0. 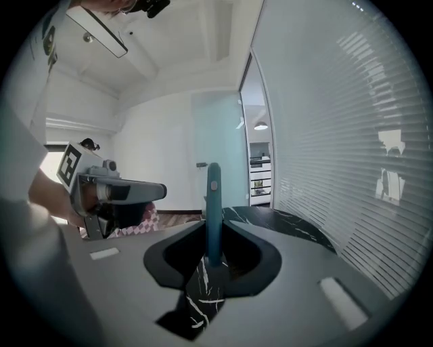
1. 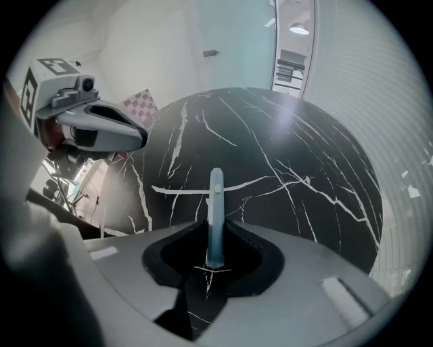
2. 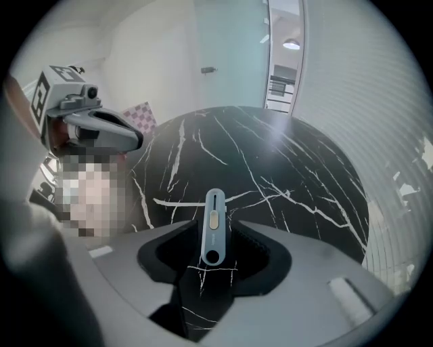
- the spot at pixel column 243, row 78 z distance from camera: 1.085m
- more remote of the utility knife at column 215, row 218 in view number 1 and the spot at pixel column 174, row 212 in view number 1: the spot at pixel column 174, row 212 in view number 1
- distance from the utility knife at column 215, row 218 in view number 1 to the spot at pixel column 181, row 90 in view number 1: 1.923m
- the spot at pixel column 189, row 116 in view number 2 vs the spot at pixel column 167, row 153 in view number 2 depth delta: 0.193m
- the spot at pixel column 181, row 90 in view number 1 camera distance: 1.336m
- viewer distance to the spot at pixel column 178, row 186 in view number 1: 0.148m
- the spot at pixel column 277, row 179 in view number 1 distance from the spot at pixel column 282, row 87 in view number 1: 2.108m
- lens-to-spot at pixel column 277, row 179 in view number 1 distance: 0.137m
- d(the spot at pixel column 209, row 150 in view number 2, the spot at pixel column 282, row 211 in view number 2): 0.214m
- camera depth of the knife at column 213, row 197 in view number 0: 0.105m
